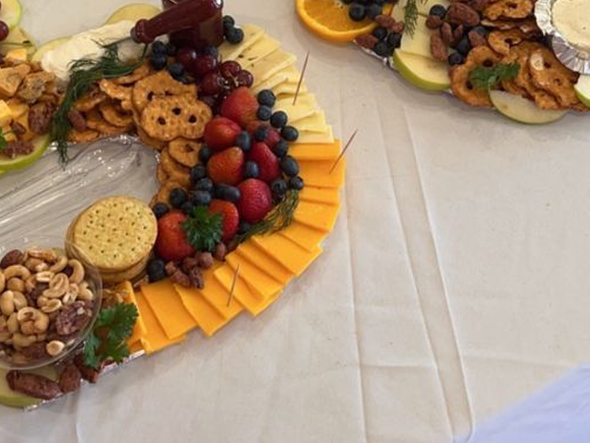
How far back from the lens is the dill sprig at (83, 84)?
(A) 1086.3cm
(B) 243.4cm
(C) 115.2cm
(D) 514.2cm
C
